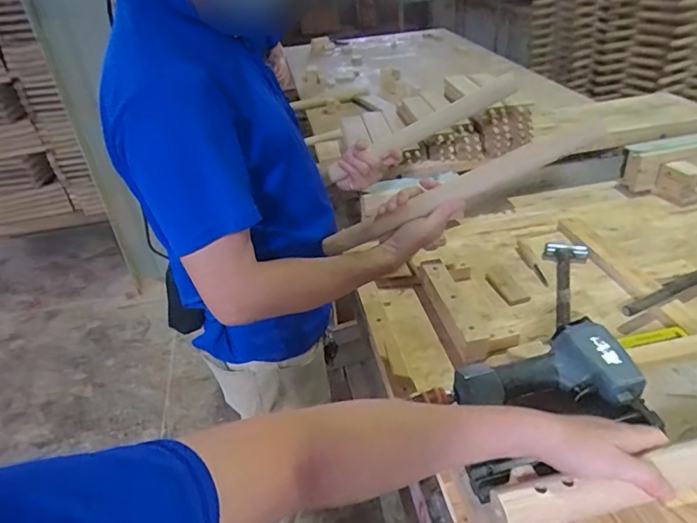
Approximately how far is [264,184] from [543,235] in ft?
2.391

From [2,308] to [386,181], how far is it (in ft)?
6.290

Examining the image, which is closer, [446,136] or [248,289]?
[248,289]

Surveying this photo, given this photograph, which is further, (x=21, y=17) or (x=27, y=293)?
(x=27, y=293)

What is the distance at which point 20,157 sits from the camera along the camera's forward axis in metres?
2.217

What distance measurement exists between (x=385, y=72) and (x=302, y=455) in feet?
6.695

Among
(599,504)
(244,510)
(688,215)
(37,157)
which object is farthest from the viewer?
(37,157)

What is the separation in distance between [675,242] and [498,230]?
374 millimetres

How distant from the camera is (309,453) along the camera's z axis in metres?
0.355

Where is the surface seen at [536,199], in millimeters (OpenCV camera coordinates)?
(502, -164, 1309)

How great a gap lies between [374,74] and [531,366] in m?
1.936

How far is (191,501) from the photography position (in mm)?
255

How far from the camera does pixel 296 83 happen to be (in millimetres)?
2797

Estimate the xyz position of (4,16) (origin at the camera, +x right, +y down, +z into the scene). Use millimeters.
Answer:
(-1102, -784, 1571)

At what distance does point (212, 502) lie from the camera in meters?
0.267

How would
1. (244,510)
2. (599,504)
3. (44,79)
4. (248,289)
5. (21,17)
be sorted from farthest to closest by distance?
(44,79) → (21,17) → (248,289) → (599,504) → (244,510)

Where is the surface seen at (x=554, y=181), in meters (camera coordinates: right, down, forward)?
(0.569, -0.221, 1.356)

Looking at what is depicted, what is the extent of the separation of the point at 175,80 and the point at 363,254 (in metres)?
0.344

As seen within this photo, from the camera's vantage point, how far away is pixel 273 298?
677 millimetres

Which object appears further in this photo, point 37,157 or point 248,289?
point 37,157

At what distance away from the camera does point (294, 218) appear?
77.8 cm

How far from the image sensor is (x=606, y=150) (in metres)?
1.361

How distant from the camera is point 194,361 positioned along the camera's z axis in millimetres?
1988
